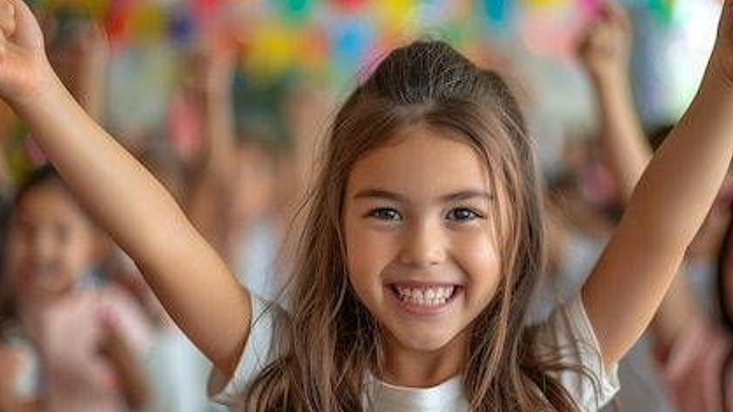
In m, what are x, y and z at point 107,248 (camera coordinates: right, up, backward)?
(-0.67, -0.11, -3.18)

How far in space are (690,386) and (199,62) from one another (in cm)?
120

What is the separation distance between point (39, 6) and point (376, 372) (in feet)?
16.1

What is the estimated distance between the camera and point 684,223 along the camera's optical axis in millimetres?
1271

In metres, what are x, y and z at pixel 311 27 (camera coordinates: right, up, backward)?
(-0.46, 1.49, -10.27)

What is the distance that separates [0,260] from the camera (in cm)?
218

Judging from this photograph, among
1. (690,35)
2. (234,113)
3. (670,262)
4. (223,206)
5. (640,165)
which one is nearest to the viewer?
(670,262)

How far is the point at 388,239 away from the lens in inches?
49.9

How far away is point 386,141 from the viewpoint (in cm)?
131

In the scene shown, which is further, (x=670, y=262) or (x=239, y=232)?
(x=239, y=232)

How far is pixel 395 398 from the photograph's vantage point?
134 cm

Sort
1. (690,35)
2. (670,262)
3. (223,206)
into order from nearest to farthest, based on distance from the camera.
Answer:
(670,262) < (223,206) < (690,35)

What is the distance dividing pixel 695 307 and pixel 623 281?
3.19ft

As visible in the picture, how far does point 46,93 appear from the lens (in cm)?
119

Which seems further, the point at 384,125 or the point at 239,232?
the point at 239,232

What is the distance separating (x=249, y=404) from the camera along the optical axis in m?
1.34

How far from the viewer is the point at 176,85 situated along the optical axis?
9.63 meters

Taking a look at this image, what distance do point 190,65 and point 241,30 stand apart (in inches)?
283

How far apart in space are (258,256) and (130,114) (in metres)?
5.64

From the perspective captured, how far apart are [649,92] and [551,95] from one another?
1.39 meters

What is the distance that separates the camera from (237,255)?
3941 mm

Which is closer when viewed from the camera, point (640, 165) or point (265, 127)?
point (640, 165)

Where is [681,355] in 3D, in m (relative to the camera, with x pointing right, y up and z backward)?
(0.51, -0.24, -1.98)
